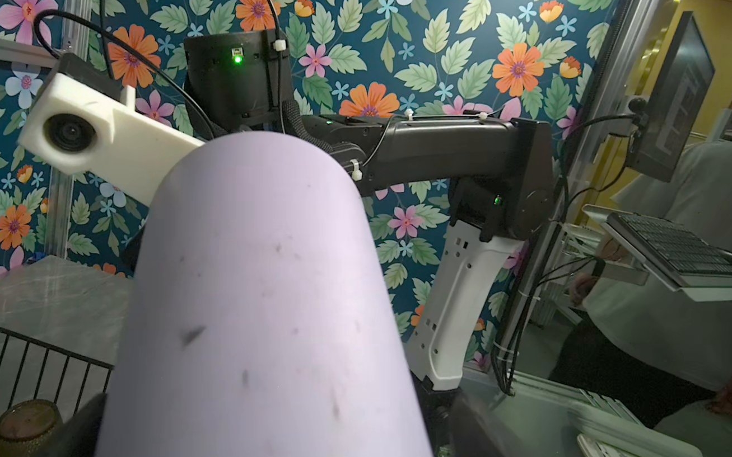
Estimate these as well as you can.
need distance the spot at pixel (515, 136) to the spot at pixel (22, 181)
Use meters. Answer in JSON.
Answer: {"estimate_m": 0.846}
The spot at pixel (444, 9) — depth? Use meters. Answer in JSON.
Answer: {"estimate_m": 0.712}
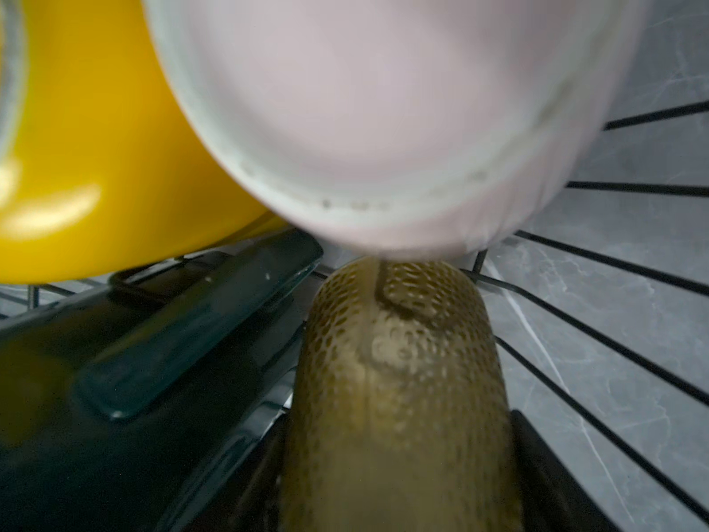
need distance the spot at pixel (78, 437) to the spot at pixel (580, 361)
Use meters. Answer in JSON.
Answer: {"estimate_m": 0.210}
The spot at pixel (136, 297) — depth? Use meters. Answer in JSON.
Answer: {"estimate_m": 0.105}
